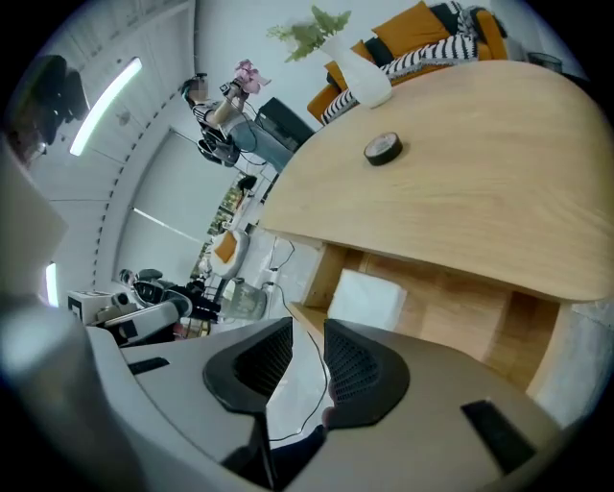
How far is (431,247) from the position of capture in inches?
3.97

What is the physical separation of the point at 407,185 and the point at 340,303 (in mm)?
185

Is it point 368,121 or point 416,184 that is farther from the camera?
point 368,121

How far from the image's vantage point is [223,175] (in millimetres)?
2477

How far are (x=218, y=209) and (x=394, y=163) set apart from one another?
3.17 m

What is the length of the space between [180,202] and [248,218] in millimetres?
1433

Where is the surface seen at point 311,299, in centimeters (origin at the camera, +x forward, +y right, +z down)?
(26.9, 0.8, 9.8)

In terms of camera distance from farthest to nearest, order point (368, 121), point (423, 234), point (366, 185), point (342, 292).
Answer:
point (368, 121)
point (342, 292)
point (366, 185)
point (423, 234)

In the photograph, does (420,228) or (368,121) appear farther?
(368,121)

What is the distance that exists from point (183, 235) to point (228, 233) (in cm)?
104.6

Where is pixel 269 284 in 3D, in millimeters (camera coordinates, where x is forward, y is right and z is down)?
(1209, -327, 319)

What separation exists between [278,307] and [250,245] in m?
1.53

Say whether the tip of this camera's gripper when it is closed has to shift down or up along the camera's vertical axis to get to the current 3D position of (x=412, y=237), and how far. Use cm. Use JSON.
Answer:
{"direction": "up", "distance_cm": 6.3}

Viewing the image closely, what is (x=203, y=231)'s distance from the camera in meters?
2.56

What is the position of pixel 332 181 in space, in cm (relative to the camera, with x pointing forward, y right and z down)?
(26.7, 5.0, -13.1)

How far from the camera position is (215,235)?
8.866ft

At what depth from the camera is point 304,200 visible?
1.072ft

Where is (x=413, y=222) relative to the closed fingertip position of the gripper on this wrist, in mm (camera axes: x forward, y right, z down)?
(14, 111, -78)

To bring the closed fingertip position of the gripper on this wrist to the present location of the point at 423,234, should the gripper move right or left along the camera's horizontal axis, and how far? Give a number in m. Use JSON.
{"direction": "right", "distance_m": 0.112}

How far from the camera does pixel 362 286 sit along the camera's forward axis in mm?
199

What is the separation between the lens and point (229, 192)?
263.2 centimetres

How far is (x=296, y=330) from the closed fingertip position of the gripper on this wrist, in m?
0.82

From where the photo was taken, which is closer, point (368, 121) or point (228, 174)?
point (368, 121)

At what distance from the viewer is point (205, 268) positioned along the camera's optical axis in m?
2.53

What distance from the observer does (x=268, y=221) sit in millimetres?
486

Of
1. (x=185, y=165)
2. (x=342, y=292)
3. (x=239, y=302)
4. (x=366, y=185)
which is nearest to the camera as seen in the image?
(x=366, y=185)

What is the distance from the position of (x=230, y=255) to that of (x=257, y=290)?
1.44 meters
